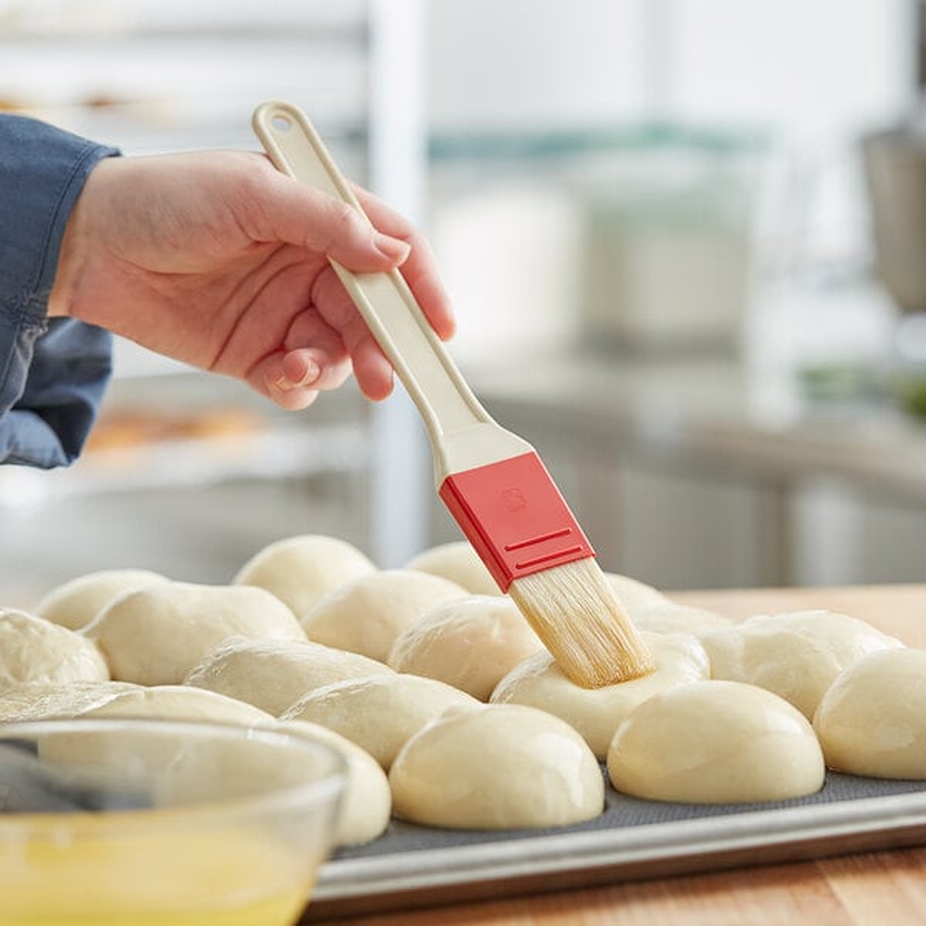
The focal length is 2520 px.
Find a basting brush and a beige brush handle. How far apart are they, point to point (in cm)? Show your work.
Basting brush: at (480, 454), depth ≈ 86.3 cm
Beige brush handle: at (392, 312), depth ≈ 91.0 cm
Gap in the image plane ≈ 6.0 cm
Depth gap = 91.0 - 86.3 = 4.7 cm
Straight-line distance = √(gap in the image plane² + depth gap²) = √(6.0² + 4.7²) = 7.6 cm
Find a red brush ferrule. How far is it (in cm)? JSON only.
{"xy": [514, 517], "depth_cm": 84.8}
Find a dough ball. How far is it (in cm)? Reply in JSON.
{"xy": [184, 627], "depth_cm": 90.4}
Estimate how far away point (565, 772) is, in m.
0.761
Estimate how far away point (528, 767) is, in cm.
75.8
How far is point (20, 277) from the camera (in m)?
0.938
